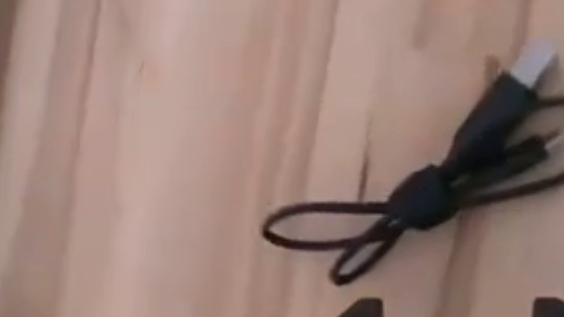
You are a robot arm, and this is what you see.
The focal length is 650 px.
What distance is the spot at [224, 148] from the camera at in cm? 26.2
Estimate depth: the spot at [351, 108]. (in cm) 23.5
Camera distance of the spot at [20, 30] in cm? 32.5
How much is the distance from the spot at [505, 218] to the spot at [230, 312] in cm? 11.3
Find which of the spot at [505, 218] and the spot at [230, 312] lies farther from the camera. spot at [230, 312]
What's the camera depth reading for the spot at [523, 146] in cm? 19.5
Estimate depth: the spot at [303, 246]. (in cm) 23.9
